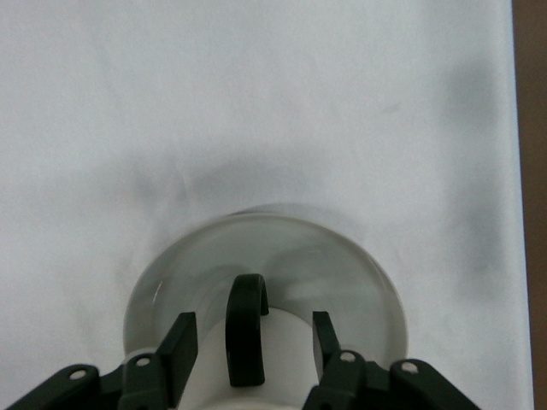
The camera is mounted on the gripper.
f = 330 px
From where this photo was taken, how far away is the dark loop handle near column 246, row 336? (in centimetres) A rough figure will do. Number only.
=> 14
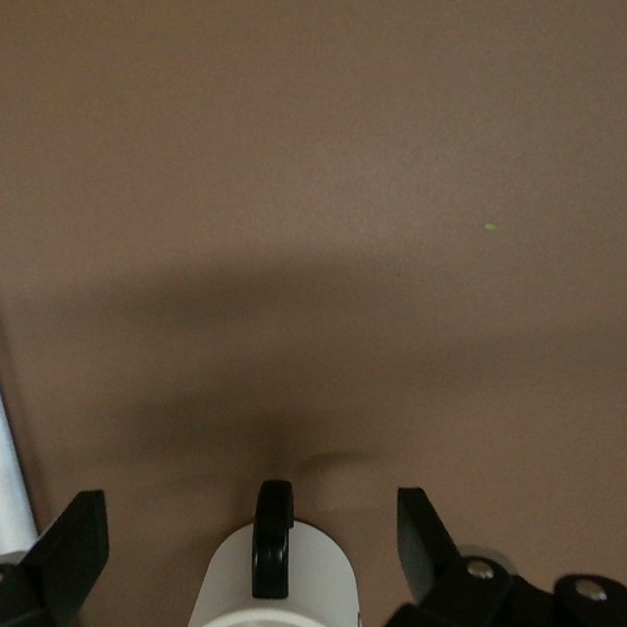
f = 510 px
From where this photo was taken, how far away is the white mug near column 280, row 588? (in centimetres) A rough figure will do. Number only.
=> 23
